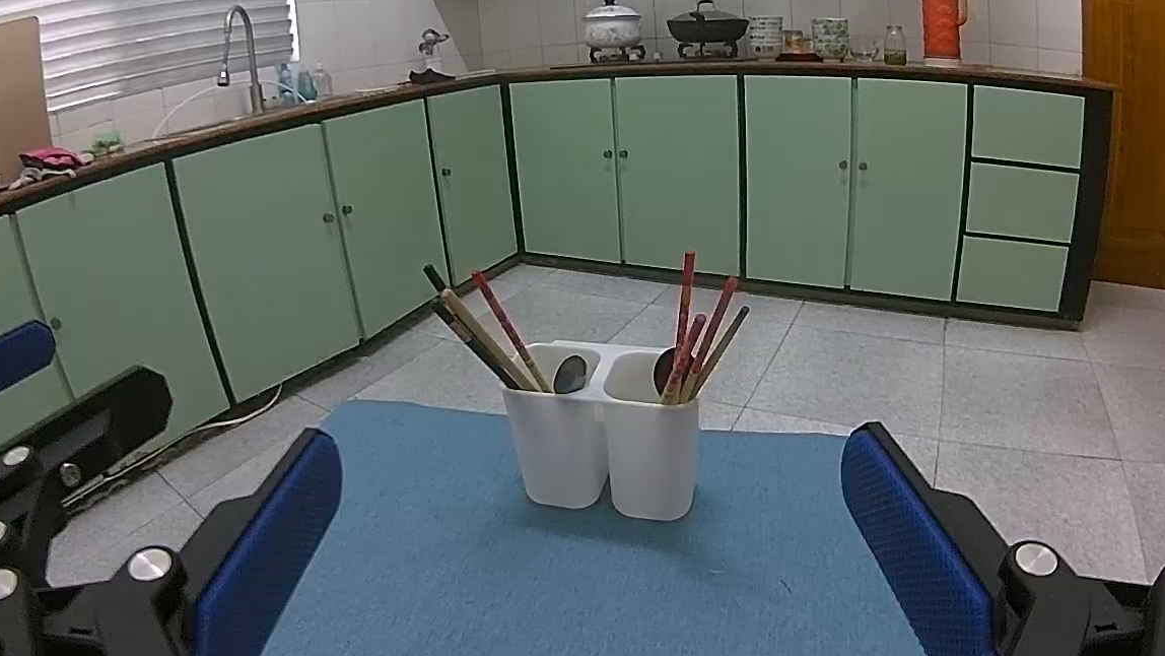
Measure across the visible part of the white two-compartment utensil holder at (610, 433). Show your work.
Real size ~ 14.2 cm
Opposite edges: (509, 422), (697, 437)
Size in pixels = sqrt((697 - 509)**2 + (437 - 422)**2) = 189 px
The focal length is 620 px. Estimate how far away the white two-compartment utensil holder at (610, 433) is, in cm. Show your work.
Distance = focal length * real size / size in pixels = 620 * 14.2 / 189 = 46.6 cm
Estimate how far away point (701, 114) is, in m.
2.002
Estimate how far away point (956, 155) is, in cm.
161.5
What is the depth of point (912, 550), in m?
0.087
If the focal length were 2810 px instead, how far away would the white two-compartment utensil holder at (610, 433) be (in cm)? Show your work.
Distance = focal length * real size / size in pixels = 2810 * 14.2 / 189 = 211.1 cm
